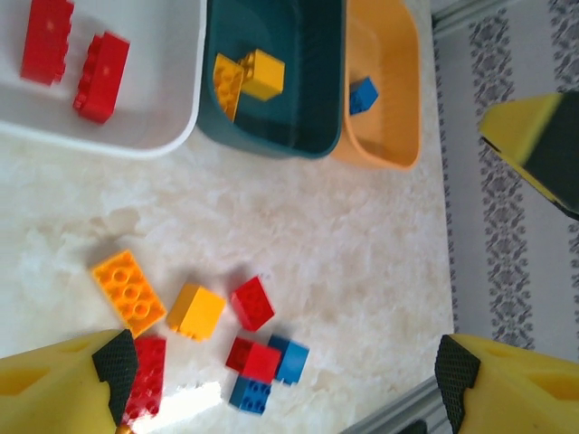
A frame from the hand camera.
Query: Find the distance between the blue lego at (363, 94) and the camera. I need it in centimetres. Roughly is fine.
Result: roughly 47 centimetres
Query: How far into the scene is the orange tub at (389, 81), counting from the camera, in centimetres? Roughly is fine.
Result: roughly 55 centimetres
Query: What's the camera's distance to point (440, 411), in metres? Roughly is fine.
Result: roughly 0.62 metres
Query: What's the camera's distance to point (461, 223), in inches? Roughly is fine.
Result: roughly 29 inches
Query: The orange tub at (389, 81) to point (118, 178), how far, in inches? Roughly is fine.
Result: roughly 17 inches
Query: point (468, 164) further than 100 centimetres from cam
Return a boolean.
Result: false
